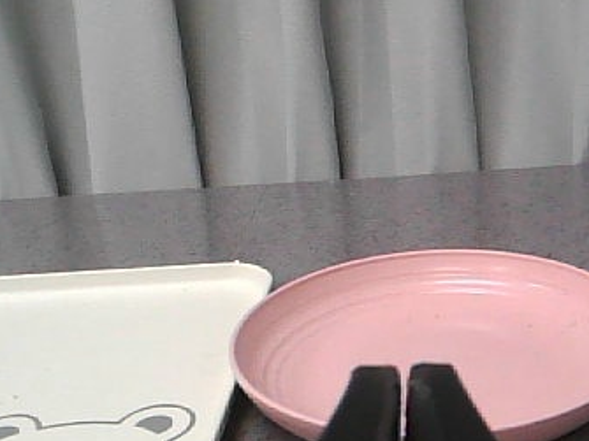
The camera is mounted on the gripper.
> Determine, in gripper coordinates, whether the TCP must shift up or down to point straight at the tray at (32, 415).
Down
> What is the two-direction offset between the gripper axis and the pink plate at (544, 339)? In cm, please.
Right by 7 cm, then down by 15 cm
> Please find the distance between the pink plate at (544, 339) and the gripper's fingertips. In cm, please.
33 cm
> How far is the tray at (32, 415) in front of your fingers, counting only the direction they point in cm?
25 cm
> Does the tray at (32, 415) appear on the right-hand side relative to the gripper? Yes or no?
No
